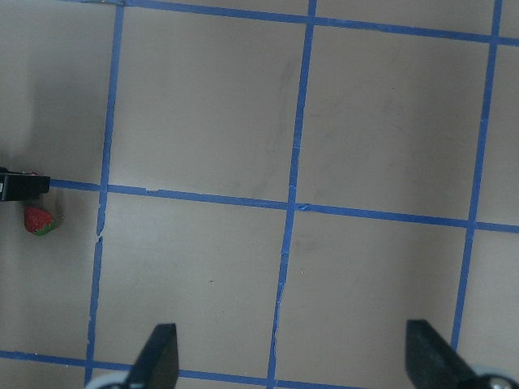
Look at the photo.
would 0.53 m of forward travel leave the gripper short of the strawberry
No.
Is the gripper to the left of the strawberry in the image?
No.
